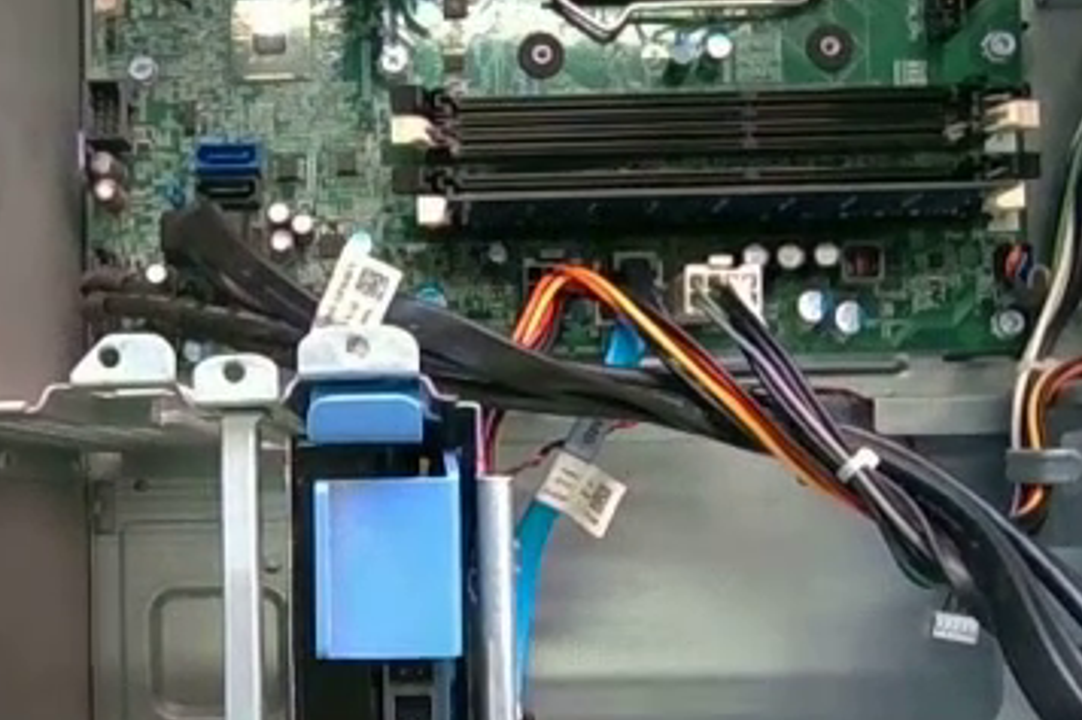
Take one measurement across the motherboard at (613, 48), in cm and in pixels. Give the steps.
Physical span ≈ 24.3 cm
Opposite edges: (89, 48), (1022, 48)
Apparent span = 1022 - 89 = 933 px
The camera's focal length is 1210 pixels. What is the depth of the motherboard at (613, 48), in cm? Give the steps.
Depth = focal length · physical span / apparent span = 1210 · 24.3 / 933 = 31.5 cm
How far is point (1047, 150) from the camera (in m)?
0.315
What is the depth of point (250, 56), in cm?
31.5
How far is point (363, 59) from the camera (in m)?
0.315
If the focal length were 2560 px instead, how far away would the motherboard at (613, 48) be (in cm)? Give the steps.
Depth = focal length · physical span / apparent span = 2560 · 24.3 / 933 = 66.7 cm
